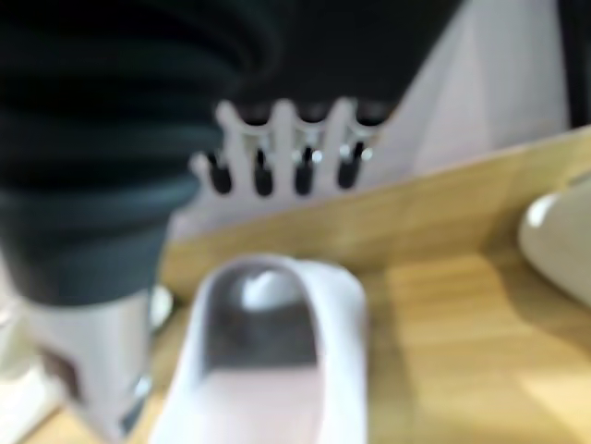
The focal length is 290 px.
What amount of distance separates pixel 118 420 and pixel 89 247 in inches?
3.12

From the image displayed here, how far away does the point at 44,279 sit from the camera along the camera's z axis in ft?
0.212

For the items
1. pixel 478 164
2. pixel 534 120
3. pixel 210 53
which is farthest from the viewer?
pixel 534 120

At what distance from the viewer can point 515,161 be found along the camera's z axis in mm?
246

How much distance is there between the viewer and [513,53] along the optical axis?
0.290m

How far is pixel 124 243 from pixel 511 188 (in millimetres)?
303

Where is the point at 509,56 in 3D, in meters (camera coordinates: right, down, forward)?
(0.229, -0.180, 0.292)

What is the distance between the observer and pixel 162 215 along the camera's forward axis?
67mm

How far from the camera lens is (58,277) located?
65mm

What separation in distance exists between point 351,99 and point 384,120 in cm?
3.1

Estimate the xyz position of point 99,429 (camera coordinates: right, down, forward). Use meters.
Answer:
(-0.066, 0.070, 0.106)

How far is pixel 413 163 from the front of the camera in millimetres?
359

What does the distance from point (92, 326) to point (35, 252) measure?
26mm

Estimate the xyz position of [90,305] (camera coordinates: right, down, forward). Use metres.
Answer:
(-0.047, 0.017, 0.072)

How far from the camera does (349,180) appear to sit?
0.535ft

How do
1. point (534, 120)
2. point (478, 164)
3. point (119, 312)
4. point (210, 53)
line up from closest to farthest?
1. point (210, 53)
2. point (119, 312)
3. point (478, 164)
4. point (534, 120)

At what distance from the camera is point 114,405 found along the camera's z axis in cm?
10.1

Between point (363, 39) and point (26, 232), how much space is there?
0.083 meters

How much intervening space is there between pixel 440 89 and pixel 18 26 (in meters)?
0.376

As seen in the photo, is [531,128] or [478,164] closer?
[478,164]

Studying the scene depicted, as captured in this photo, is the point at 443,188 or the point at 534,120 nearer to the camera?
the point at 443,188

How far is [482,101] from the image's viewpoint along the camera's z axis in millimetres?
316

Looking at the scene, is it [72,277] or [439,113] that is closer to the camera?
[72,277]
